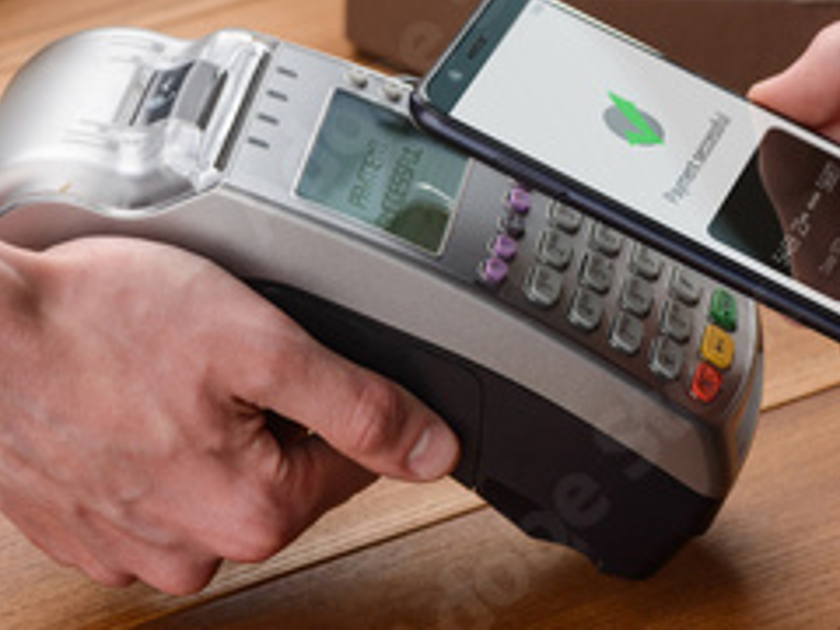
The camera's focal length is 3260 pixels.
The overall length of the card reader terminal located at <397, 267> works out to seven inches.
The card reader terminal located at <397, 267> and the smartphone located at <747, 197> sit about three inches from each other.
